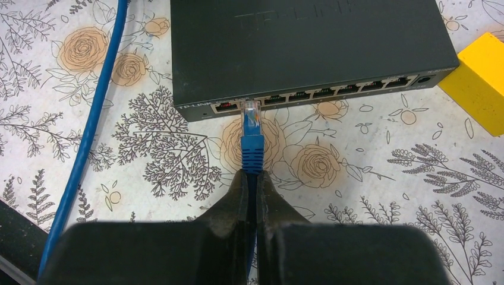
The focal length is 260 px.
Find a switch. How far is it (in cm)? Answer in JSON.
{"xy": [308, 47], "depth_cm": 14.6}
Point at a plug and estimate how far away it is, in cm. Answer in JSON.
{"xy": [252, 119], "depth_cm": 13.9}
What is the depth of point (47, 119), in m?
0.176
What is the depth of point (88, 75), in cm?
18.3
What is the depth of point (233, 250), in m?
0.049
